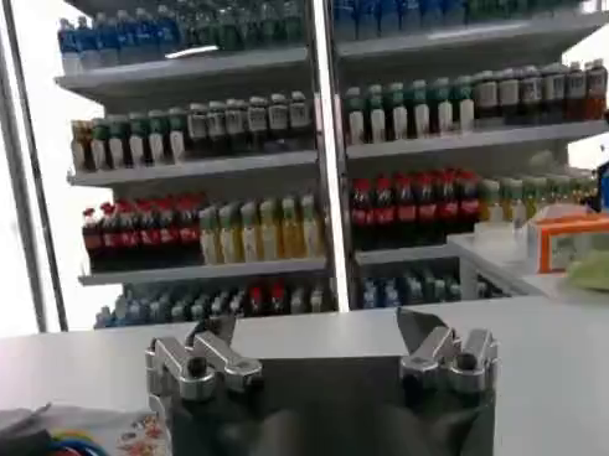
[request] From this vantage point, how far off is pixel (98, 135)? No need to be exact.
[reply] Its depth is about 1.5 m.
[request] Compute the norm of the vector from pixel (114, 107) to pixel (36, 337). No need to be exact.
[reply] ~1.3 m
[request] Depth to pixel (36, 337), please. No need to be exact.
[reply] Approximately 0.7 m.
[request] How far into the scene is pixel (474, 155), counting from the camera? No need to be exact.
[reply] It's roughly 1.7 m from the lens.
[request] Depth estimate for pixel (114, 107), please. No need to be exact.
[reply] It's 1.8 m away.
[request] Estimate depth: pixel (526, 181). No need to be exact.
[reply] Pixel (526, 181) sits about 1.3 m away.
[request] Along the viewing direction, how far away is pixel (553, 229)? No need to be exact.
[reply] Estimated at 0.7 m.
